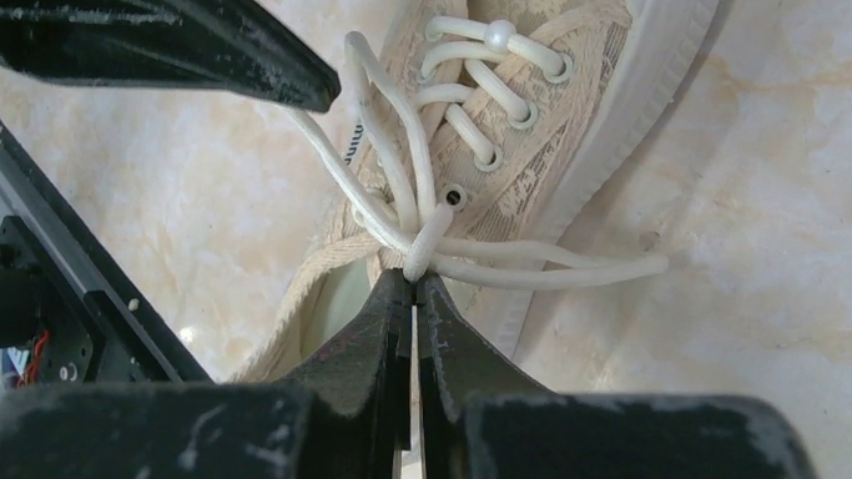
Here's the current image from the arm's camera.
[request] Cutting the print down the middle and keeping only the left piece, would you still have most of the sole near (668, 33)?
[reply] no
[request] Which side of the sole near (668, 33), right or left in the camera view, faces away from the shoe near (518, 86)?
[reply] right
